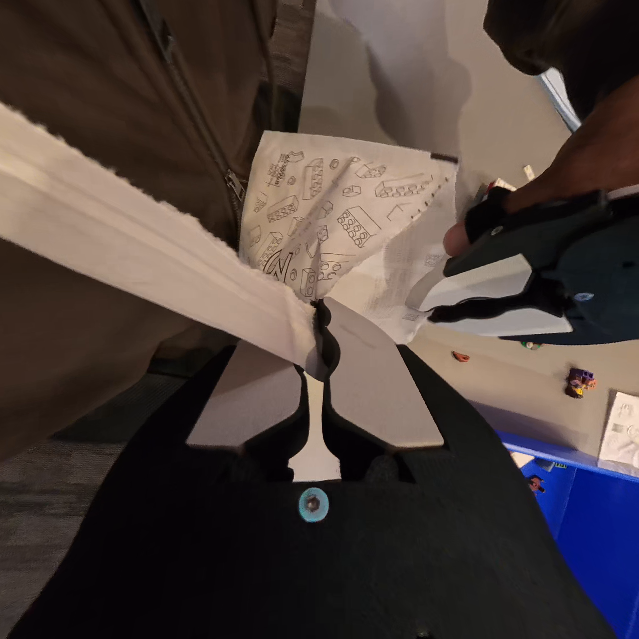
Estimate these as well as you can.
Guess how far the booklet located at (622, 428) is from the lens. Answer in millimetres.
347 millimetres
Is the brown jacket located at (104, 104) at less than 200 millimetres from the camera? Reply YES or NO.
YES
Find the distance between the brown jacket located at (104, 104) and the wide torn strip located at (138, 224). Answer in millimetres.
74 millimetres
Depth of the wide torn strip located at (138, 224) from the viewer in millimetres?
57 millimetres
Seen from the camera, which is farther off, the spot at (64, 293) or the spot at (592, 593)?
the spot at (592, 593)
